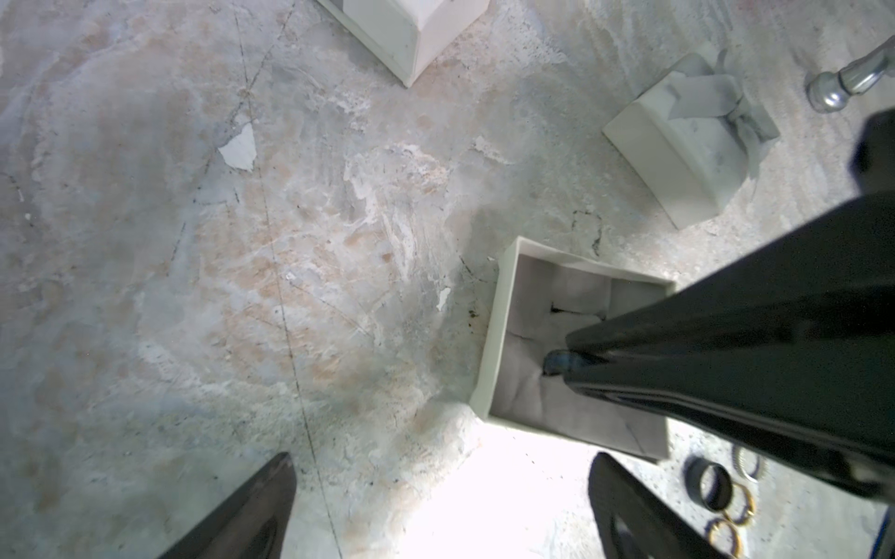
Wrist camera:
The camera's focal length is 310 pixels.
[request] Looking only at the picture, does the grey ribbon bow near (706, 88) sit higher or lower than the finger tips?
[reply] The grey ribbon bow near (706, 88) is higher in the picture.
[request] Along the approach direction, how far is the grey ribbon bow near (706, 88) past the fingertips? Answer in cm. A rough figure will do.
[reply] Looking down the gripper's axis, the fingertips are behind the grey ribbon bow near (706, 88) by 13 centimetres.
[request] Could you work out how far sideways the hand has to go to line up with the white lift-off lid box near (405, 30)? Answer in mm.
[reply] Centering the tool tip on the white lift-off lid box near (405, 30) calls for a sideways translation of 16 millimetres left.
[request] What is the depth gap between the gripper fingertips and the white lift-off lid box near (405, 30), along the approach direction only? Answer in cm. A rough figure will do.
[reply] For the fingertips to be even with the white lift-off lid box near (405, 30), the arm must advance 11 centimetres.
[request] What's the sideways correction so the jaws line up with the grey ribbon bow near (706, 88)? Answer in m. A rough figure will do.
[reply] The left-right offset of the grey ribbon bow near (706, 88) with respect to the end effector is 0.14 metres right.
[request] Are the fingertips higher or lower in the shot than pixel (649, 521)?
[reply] In the shot, the fingertips appear higher than pixel (649, 521).
